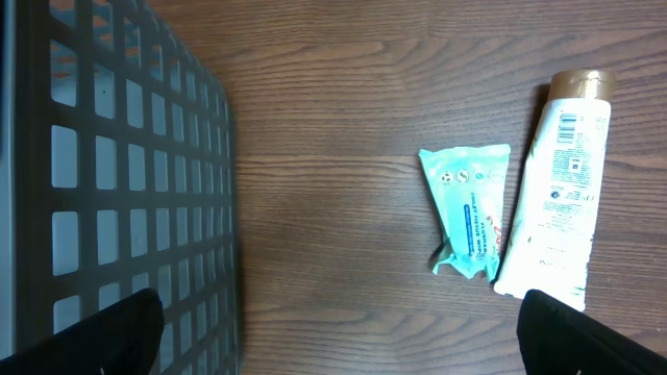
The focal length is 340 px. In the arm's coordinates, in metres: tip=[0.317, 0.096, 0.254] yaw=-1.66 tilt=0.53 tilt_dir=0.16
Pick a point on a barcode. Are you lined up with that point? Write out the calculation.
Barcode: pixel (568, 118)
Where the gripper would land: (370, 236)
Error right in the picture ≈ 0.174 m
Error up in the picture ≈ 0.108 m
Picture right, in the arm's axes = (cos(yaw), sin(yaw)) = (cos(-1.66), sin(-1.66)) = (-0.089, -0.996)
Picture up, in the arm's axes = (-sin(yaw), cos(yaw)) = (0.996, -0.089)
Move = error right · picture right + error up · picture up = 0.174 · (-0.089, -0.996) + 0.108 · (0.996, -0.089) = (0.092, -0.183) m
Goal = tip + move = (0.317, 0.096) + (0.092, -0.183) = (0.409, -0.087) m
Length of the move = √(0.092² + (-0.183)²) = 0.205 m
Lined up (within 0.02 m)? 0.205 ≥ 0.02, so no
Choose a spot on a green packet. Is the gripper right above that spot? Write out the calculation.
Green packet: pixel (464, 170)
Where the gripper would land: (370, 236)
Error right in the picture ≈ 0.088 m
Error up in the picture ≈ 0.064 m
Picture right, in the arm's axes = (cos(yaw), sin(yaw)) = (cos(-1.66), sin(-1.66)) = (-0.089, -0.996)
Picture up, in the arm's axes = (-sin(yaw), cos(yaw)) = (0.996, -0.089)
Move = error right · picture right + error up · picture up = 0.088 · (-0.089, -0.996) + 0.064 · (0.996, -0.089) = (0.056, -0.093) m
Goal = tip + move = (0.317, 0.096) + (0.056, -0.093) = (0.373, 0.003) m
Length of the move = √(0.056² + (-0.093)²) = 0.109 m
Lined up (within 0.02 m)? 0.109 ≥ 0.02, so no
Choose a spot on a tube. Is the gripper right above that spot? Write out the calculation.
Tube: pixel (545, 266)
Where the gripper would land: (370, 236)
Error right in the picture ≈ 0.160 m
Error up in the picture ≈ -0.023 m
Picture right, in the arm's axes = (cos(yaw), sin(yaw)) = (cos(-1.66), sin(-1.66)) = (-0.089, -0.996)
Picture up, in the arm's axes = (-sin(yaw), cos(yaw)) = (0.996, -0.089)
Move = error right · picture right + error up · picture up = 0.160 · (-0.089, -0.996) + (-0.023) · (0.996, -0.089) = (-0.037, -0.157) m
Goal = tip + move = (0.317, 0.096) + (-0.037, -0.157) = (0.280, -0.061) m
Length of the move = √((-0.037)² + (-0.157)²) = 0.161 m
Lined up (within 0.02 m)? 0.161 ≥ 0.02, so no
